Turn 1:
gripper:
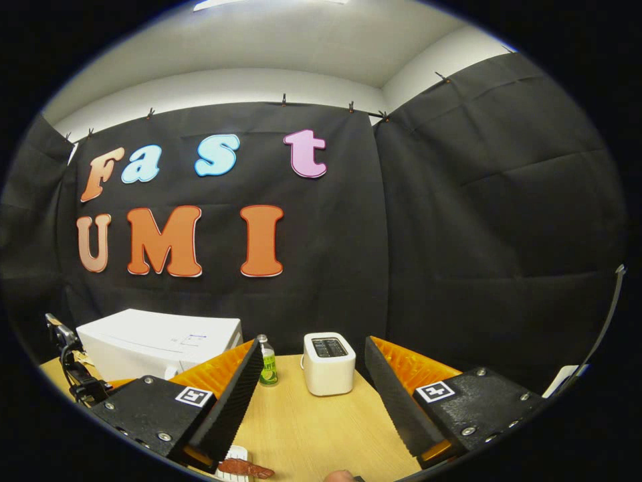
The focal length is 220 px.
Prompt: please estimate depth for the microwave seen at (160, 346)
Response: 31.4 cm.

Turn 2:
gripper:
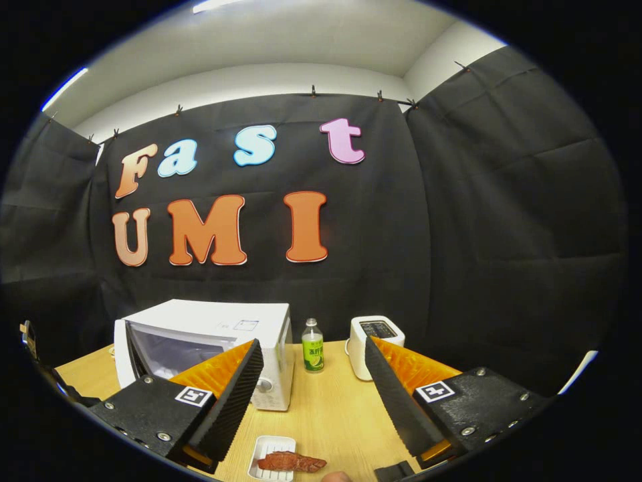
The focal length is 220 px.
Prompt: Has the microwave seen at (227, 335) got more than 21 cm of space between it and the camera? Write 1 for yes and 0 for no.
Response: 1

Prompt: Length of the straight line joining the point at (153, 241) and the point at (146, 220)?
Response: 12.2 cm.

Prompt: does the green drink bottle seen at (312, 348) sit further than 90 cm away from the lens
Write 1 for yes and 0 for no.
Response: 0

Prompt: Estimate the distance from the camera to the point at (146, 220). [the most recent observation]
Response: 75.5 cm.

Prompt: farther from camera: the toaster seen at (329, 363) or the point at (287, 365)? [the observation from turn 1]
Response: The point at (287, 365).

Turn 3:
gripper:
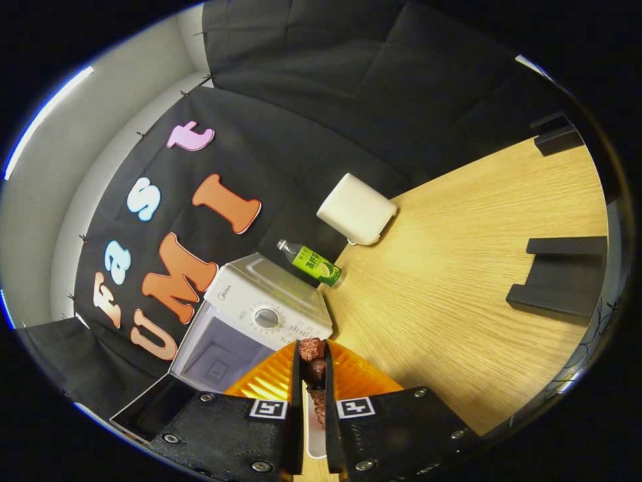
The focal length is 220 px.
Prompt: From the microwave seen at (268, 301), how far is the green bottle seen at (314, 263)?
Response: 22.9 cm.

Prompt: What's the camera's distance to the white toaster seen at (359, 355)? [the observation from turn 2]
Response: 50.7 cm.

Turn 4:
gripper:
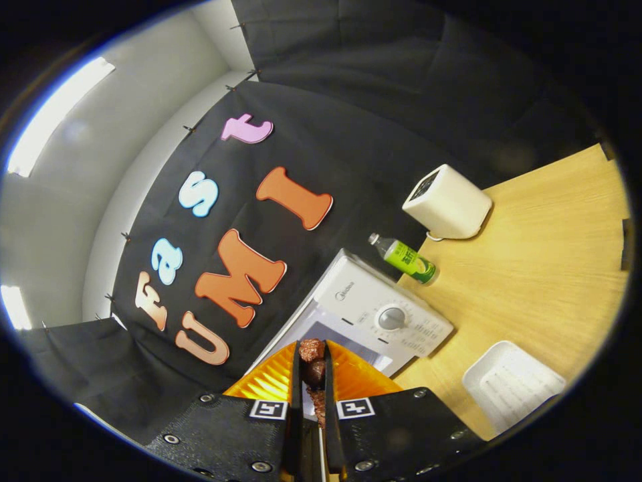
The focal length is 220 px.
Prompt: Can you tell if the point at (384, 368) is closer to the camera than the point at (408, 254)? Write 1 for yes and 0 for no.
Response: 1

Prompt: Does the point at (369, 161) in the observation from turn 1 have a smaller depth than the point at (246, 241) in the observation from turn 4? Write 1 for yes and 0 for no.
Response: 0

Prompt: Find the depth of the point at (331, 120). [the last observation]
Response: 85.7 cm.

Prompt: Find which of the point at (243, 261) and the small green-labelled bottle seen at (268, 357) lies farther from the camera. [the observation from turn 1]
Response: The point at (243, 261).

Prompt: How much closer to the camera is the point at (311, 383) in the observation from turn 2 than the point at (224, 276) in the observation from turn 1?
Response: 30.1 cm.

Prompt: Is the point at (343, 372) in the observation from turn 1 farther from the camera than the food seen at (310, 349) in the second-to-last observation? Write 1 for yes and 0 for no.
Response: 1

